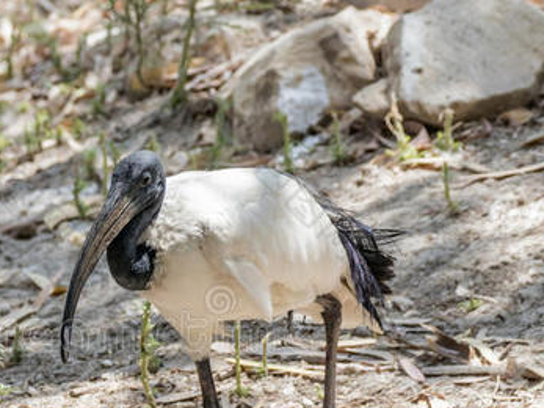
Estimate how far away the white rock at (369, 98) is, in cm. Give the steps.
Opposite edges: (380, 78), (380, 118)
Physical span ~ 24.7 cm
Span in pixels = 118 - 78 = 40 px
Focal length ~ 2220 px
Depth = focal length * physical span / span in pixels = 2220 * 24.7 / 40 = 1370.8 cm
